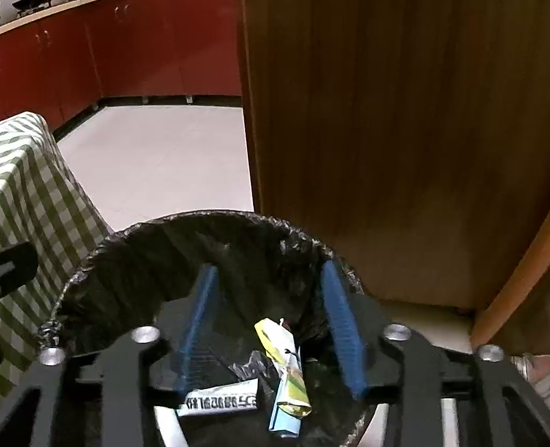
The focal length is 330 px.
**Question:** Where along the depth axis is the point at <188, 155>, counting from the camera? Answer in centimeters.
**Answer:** 133.7

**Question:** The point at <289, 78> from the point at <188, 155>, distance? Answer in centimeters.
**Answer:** 101.2

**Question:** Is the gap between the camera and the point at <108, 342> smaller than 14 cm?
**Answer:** No

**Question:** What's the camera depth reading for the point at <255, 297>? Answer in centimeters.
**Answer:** 27.5

